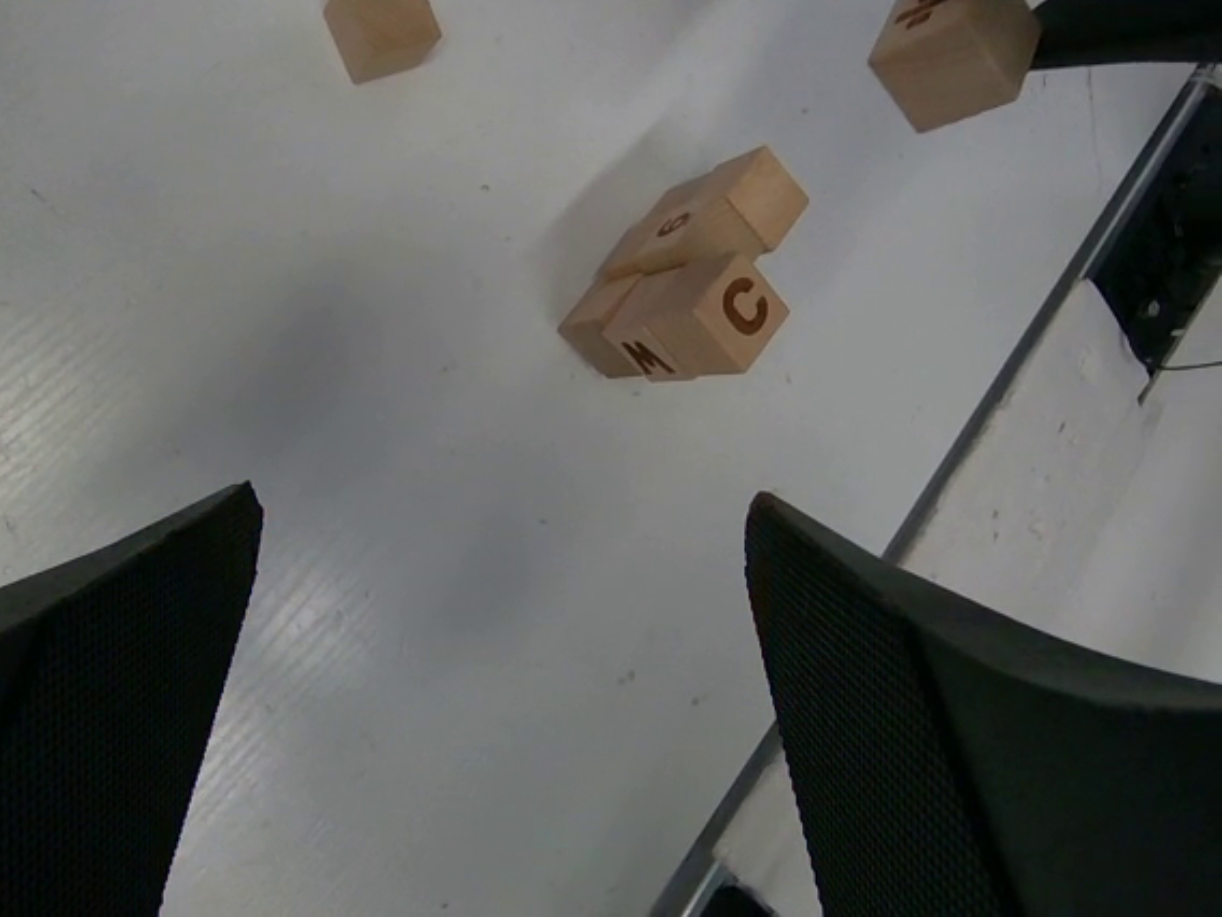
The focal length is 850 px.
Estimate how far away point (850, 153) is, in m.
0.44
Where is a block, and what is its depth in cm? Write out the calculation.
Location: (377, 11)
Edges: (333, 39), (427, 1)
Span in pixels = √((427 - 333)² + (39 - 1)²) = 101 px
True span ≈ 3.9 cm
Depth = focal length · true span / span in pixels = 850 · 3.9 / 101 = 32.8 cm
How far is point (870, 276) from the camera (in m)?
0.44
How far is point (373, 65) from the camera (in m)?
0.32
